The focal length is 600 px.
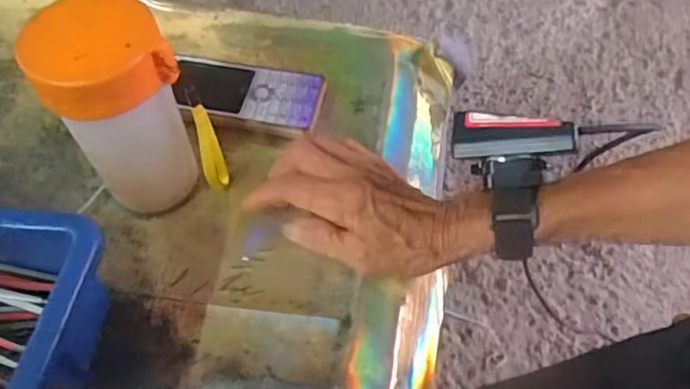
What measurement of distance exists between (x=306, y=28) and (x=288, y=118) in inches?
4.24

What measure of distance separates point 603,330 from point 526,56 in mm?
595

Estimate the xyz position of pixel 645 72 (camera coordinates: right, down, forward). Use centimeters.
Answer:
(60.2, -24.4, 121.0)

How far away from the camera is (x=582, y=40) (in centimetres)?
125.9

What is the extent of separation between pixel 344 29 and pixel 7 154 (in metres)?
0.271

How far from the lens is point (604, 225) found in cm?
33.4

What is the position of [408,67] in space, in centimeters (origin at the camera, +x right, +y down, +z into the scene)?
(5.1, -10.2, 48.4)

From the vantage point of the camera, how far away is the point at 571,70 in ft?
4.034

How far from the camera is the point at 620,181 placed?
0.329 m

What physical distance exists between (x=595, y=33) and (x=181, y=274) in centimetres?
115.6

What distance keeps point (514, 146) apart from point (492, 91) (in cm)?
93.4

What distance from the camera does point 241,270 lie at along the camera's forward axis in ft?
1.245

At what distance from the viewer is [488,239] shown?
0.355 meters

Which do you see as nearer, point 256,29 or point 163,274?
point 163,274

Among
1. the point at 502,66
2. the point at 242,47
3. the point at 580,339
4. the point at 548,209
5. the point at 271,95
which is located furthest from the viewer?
the point at 502,66

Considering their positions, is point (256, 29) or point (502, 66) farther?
point (502, 66)

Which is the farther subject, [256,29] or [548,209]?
[256,29]

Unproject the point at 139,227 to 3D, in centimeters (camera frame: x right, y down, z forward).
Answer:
(-13.5, 2.2, 39.6)

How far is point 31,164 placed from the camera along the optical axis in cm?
42.6

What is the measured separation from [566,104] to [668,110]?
0.638 feet

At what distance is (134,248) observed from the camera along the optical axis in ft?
1.269

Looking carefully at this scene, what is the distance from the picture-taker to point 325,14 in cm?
134.5

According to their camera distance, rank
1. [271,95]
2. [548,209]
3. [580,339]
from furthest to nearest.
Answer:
[580,339] → [271,95] → [548,209]
